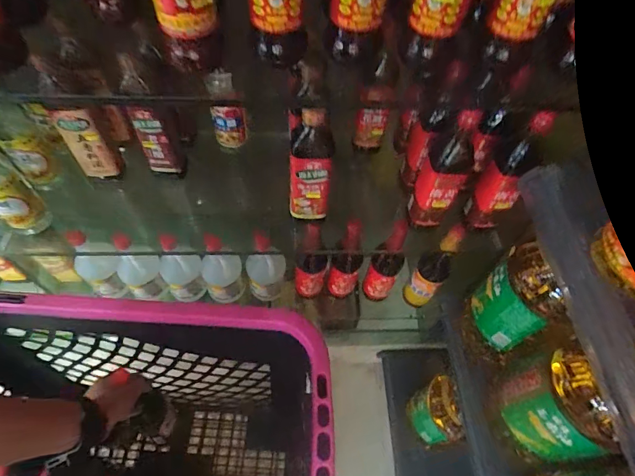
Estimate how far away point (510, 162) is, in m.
0.596
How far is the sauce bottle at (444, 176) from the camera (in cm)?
62.7
